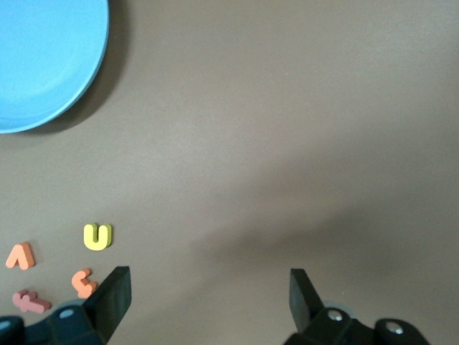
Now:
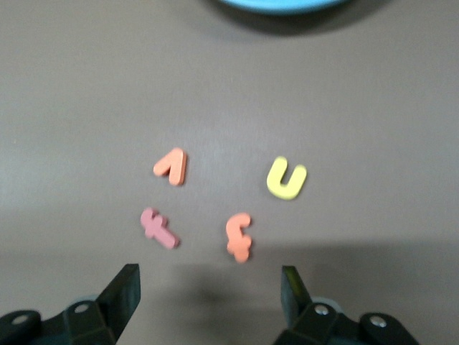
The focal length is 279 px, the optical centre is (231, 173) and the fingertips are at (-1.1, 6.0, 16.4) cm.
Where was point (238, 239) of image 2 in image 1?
[83, 288]
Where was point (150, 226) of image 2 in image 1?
[22, 304]
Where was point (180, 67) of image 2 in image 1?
out of view
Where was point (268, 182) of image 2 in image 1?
[85, 243]
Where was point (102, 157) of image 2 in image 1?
out of view
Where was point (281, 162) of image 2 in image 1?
[88, 227]
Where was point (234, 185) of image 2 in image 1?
[67, 253]
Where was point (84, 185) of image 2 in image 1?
out of view
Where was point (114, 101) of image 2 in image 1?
out of view
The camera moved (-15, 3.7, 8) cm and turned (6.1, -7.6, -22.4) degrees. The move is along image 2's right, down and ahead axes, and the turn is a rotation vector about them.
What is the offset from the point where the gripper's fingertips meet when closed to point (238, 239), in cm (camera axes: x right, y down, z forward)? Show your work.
In image 1: (83, 288)
Lens distortion: small
Without the rotation = (83, 288) rotated by (-6.1, 7.6, 22.4) degrees = (86, 257)
Disparity in x = 86 - 238 = -152 px
Pixels from centre = 86 - 231 = -145 px
Depth = (focal length * move right - pixels from centre * move ahead) / disparity = (279 * (-15) - (-145) * 8) / (-152) = (-4185 - (-1160)) / (-152) = -3025 / (-152) = 19.9 cm
Right of the camera = (x - centre x) * depth / focal length = (238 - 231) * 19.9 / 279 = 0.5 cm
Down from the camera = (y - centre y) * depth / focal length = (239 - 173) * 19.9 / 279 = 4.7 cm
From the fingertips = (right, down, depth) - fingertips = (0.5, 4.7, 19.9) - (-1.1, 6.0, 16.4) = (1.6, -1.3, 3.5) cm
Would the fingertips close on that exact spot? no
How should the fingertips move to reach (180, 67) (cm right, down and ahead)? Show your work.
In image 1: out of view, so can't triangulate
Depth by eye: about 22.1 cm
Right of the camera = (x - centre x) * depth / focal length = (180 - 231) * 22.1 / 279 = -4.0 cm
Down from the camera = (y - centre y) * depth / focal length = (67 - 173) * 22.1 / 279 = -8.4 cm
From the fingertips = (right, down, depth) - fingertips = (-4.0, -8.4, 22.1) - (-1.1, 6.0, 16.4) = (-2.9, -14.4, 5.7) cm
Would the fingertips close on that exact spot? no
